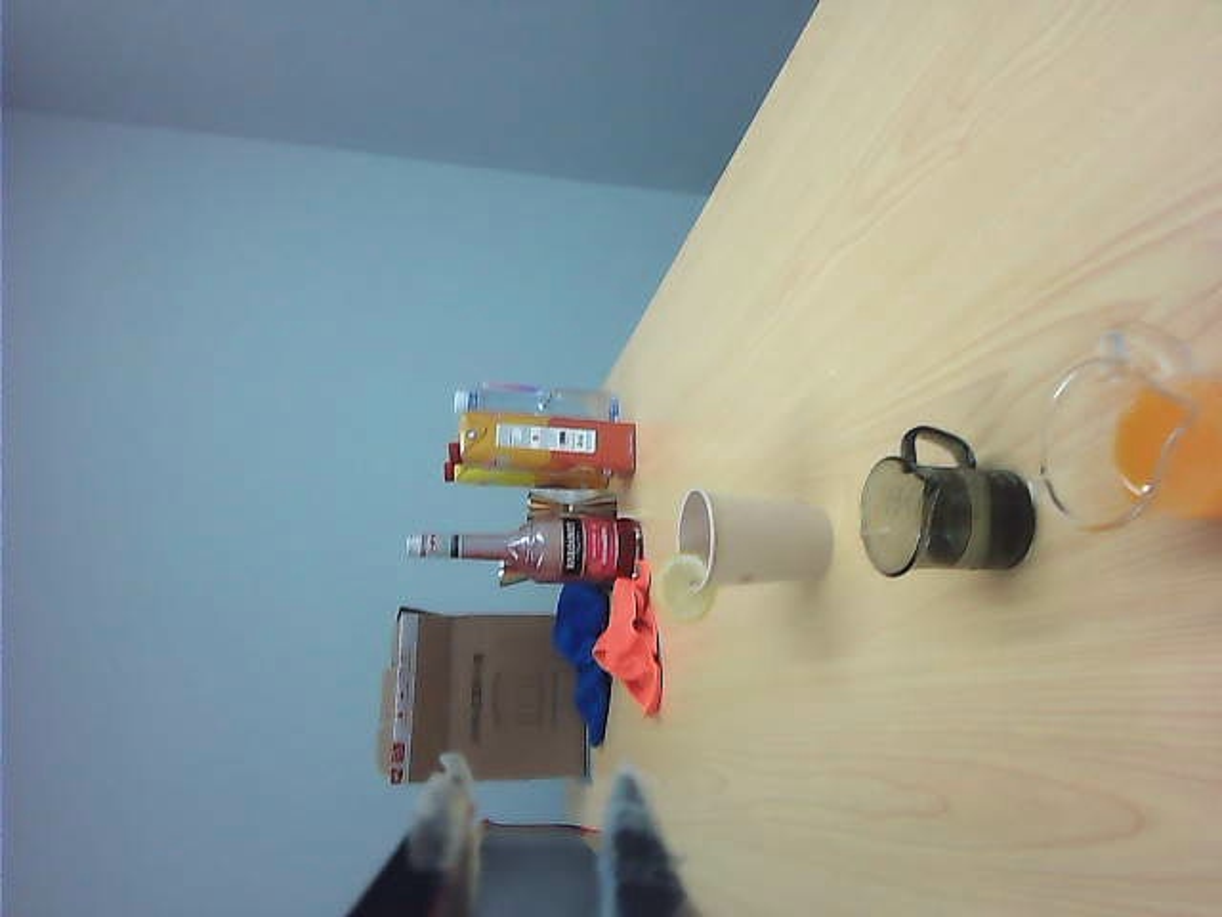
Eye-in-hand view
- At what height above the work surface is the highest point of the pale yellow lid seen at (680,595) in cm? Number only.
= 10.6
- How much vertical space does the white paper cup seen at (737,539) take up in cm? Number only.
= 9.0
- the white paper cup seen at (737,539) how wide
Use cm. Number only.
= 5.5
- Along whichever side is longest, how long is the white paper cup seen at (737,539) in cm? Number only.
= 10.7
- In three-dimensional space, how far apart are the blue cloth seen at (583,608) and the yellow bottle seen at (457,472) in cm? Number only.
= 25.8
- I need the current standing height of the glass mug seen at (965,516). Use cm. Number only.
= 5.6
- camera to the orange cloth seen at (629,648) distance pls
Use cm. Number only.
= 99.4
